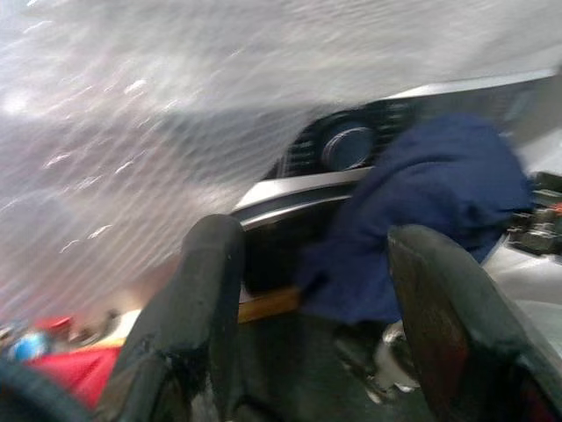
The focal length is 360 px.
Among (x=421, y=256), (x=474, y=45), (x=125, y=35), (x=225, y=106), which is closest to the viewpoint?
(x=421, y=256)

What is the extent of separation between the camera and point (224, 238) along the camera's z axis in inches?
3.19

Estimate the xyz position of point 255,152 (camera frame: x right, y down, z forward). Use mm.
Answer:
(-16, -32, 199)

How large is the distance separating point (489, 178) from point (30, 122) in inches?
11.67

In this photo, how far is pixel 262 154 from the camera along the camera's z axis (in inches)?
8.01

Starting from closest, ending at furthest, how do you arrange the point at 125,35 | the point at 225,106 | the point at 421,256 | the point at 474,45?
the point at 421,256 → the point at 125,35 → the point at 225,106 → the point at 474,45

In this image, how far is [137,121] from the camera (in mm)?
138

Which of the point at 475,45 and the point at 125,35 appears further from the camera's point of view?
the point at 475,45

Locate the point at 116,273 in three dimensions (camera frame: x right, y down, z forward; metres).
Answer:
(-0.091, 0.035, 0.193)

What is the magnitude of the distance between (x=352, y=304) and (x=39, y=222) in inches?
11.14

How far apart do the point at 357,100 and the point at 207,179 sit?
0.330ft

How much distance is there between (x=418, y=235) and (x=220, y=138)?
4.54 inches

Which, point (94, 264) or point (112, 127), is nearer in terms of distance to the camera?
point (112, 127)

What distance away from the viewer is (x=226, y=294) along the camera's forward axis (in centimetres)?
7.0

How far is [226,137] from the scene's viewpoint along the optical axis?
0.18 m

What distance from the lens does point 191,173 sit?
17.9 cm

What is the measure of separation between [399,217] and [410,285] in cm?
21.2

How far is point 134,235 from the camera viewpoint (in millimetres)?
179

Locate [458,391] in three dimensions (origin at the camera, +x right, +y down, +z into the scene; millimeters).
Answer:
(32, 33, 64)

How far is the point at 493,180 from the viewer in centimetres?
28.3

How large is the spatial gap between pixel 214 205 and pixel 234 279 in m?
0.14

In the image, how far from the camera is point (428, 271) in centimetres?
7.4
